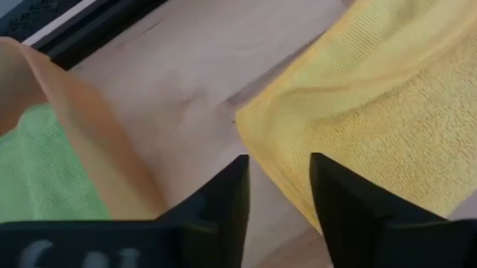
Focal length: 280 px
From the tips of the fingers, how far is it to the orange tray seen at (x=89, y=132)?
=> about 11.6 centimeters
